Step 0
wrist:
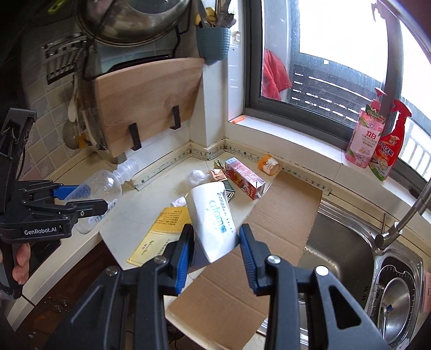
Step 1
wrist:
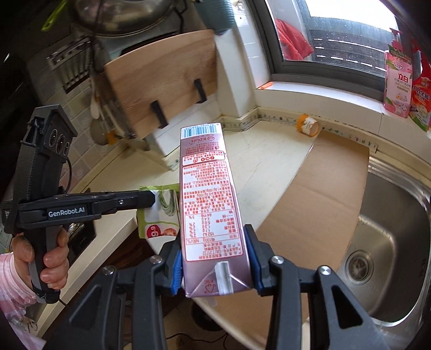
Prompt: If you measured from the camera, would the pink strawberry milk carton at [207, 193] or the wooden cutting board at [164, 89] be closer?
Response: The pink strawberry milk carton, by the look of it.

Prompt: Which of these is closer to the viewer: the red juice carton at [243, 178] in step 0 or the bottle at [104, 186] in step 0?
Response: It looks like the bottle is nearer.

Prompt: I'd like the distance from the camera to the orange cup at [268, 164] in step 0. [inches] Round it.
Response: That's 20 inches.

